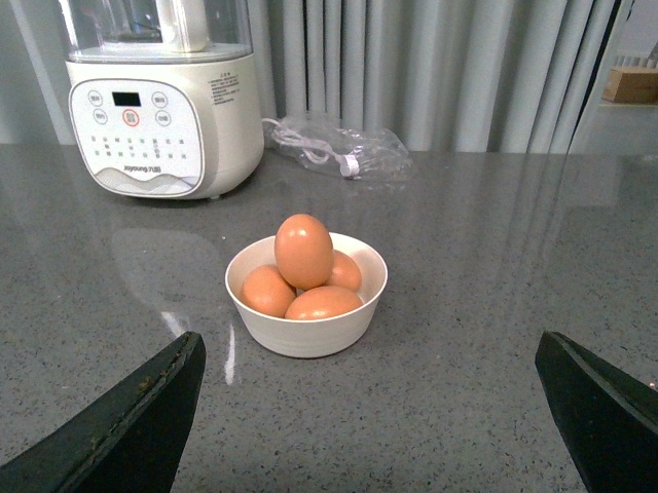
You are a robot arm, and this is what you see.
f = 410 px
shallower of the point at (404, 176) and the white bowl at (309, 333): white bowl at (309, 333)
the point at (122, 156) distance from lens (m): 0.46
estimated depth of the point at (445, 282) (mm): 369
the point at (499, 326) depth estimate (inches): 13
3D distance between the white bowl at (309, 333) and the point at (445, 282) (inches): 6
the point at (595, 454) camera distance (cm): 8
